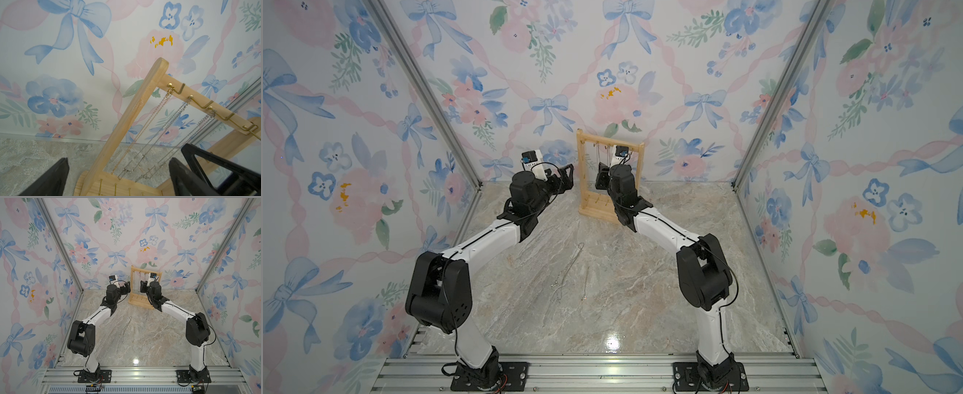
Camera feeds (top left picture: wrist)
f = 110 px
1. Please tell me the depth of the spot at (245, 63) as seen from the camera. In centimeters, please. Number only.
49
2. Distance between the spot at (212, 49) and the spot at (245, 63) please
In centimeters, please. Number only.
21
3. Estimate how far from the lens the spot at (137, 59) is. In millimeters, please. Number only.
326
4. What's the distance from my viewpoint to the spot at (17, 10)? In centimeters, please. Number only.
18
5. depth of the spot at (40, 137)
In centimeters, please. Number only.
33
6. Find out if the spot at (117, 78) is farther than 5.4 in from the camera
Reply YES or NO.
YES
